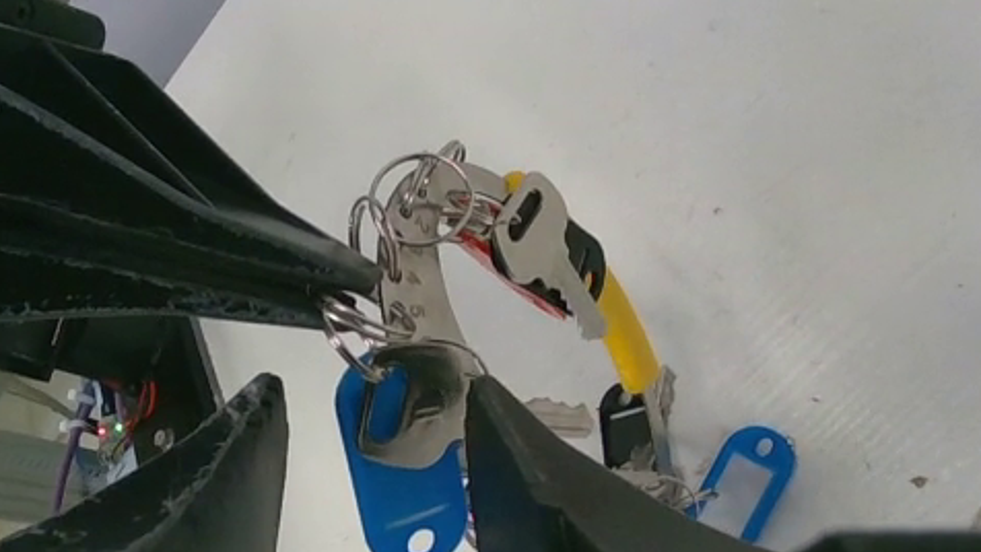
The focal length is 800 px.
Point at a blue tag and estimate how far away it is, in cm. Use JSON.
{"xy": [749, 474], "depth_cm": 24.9}
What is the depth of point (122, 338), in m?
0.499
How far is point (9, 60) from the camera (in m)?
0.146
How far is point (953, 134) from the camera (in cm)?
24.1
